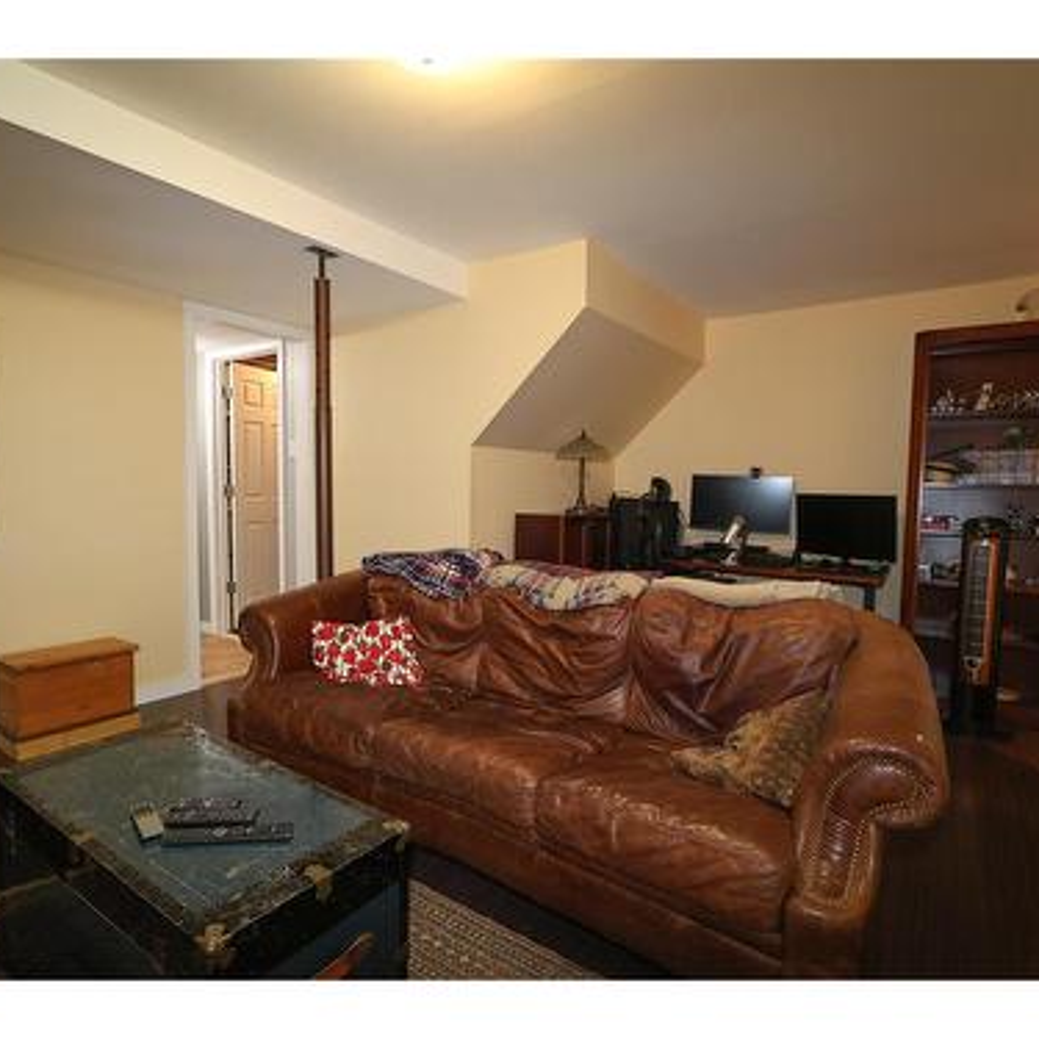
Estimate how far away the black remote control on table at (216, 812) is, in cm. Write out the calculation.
Opposite edges: (162, 814), (259, 811)
Physical size across the line of sight ≈ 21.2 cm
Size in pixels = √((259 − 162)² + (814 − 811)²) = 97 px
Focal length ≈ 630 px
Depth = focal length × physical size / size in pixels = 630 × 21.2 / 97 = 137.7 cm
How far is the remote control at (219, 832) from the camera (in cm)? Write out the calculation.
Opposite edges: (161, 837), (294, 832)
Physical size across the line of sight ≈ 27.4 cm
Size in pixels = √((294 − 161)² + (837 − 832)²) = 133 px
Depth = focal length × physical size / size in pixels = 630 × 27.4 / 133 = 129.8 cm
